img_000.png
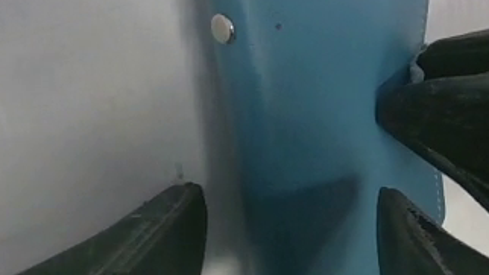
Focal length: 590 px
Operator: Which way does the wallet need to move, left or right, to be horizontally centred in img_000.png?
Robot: Left.
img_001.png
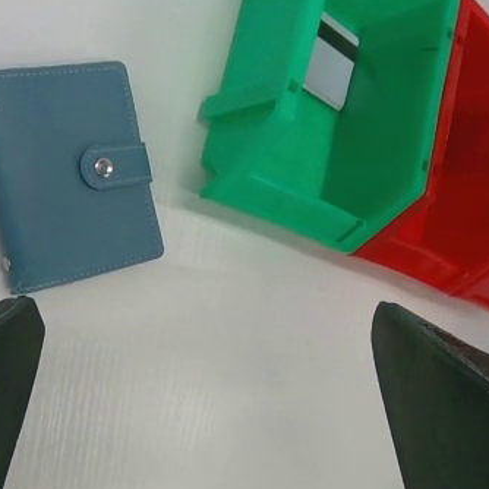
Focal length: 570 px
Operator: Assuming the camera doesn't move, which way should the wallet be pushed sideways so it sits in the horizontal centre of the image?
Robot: Right.
